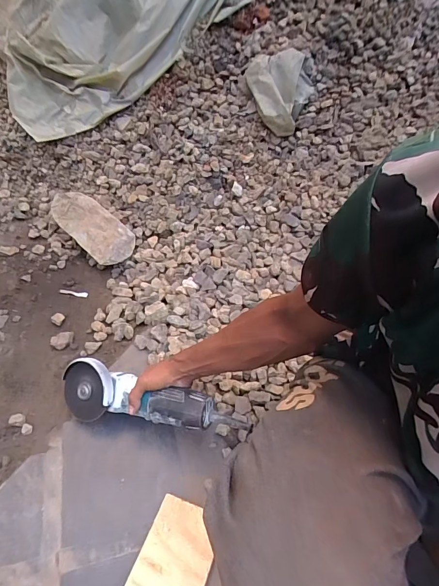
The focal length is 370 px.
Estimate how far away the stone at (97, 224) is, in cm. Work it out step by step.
Edge pixels: (57, 193), (127, 259)
Real size ≈ 26.1 cm
Apparent size = sqrt((127 - 57)^2 + (259 - 193)^2) = 96 px
Depth = focal length * real size / apparent size = 370 * 26.1 / 96 = 100.6 cm
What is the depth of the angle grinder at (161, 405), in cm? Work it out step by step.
Edge pixels: (71, 414), (251, 426)
Real size ≈ 30.6 cm
Apparent size = sqrt((251 - 71)^2 + (426 - 414)^2) = 180 px
Depth = focal length * real size / apparent size = 370 * 30.6 / 180 = 62.9 cm
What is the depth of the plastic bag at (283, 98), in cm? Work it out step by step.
Edge pixels: (264, 54), (285, 137)
Real size ≈ 24.0 cm
Apparent size = sqrt((285 - 264)^2 + (137 - 54)^2) = 86 px
Depth = focal length * real size / apparent size = 370 * 24.0 / 86 = 103.3 cm
